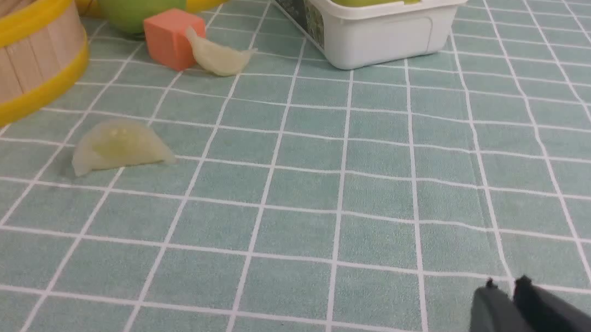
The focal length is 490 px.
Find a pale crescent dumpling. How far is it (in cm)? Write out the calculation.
Location: (120, 144)
Endpoints: (117, 118), (124, 166)
Apparent span = sqrt((124 - 117)^2 + (166 - 118)^2) = 49 px
True span: about 3.1 cm
Depth = focal length * true span / apparent span = 490 * 3.1 / 49 = 31.0 cm
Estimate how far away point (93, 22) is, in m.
0.487
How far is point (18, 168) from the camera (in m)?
0.326
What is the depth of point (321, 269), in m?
0.274
